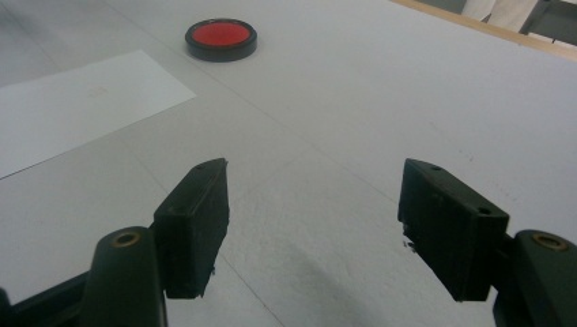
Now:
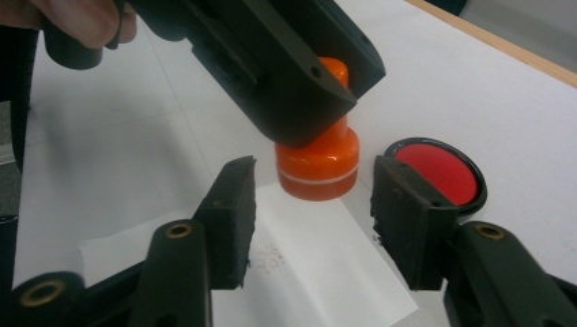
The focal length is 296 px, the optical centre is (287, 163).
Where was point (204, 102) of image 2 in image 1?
[49, 27]
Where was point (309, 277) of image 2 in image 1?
[125, 96]
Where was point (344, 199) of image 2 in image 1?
[159, 60]
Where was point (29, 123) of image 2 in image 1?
out of view
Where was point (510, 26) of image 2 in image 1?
out of view
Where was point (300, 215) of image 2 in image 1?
[123, 72]
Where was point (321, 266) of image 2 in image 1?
[135, 90]
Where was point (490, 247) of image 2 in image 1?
on the gripper
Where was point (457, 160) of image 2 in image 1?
[240, 26]
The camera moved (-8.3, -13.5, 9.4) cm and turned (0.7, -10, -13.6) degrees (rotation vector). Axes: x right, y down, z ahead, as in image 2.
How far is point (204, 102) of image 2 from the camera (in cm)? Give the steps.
Match in image 1: (49, 27)
Lens distortion: small
Corrected for the turn = (49, 27) rotated by (-0.7, 10, 13.6) degrees = (157, 4)
Parallax in y = 4 − 102 = -98 px
Pixels from centre = 4 − 163 = -159 px
Depth = (focal length × move down − pixels from centre × move ahead) / parallax = (296 × (-13.5) − (-159) × 9.4) / (-98) = (-3996 − (-1494.6)) / (-98) = -2501.4 / (-98) = 25.5 cm
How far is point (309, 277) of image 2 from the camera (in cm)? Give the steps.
Match in image 1: (125, 96)
Lens distortion: small
Corrected for the turn = (125, 96) rotated by (-0.7, 10, 13.6) degrees = (205, 77)
Parallax in y = 77 − 277 = -200 px
Pixels from centre = 77 − 163 = -86 px
Depth = (focal length × move down − pixels from centre × move ahead) / parallax = (296 × (-13.5) − (-86) × 9.4) / (-200) = (-3996 − (-808.4)) / (-200) = -3187.6 / (-200) = 15.9 cm
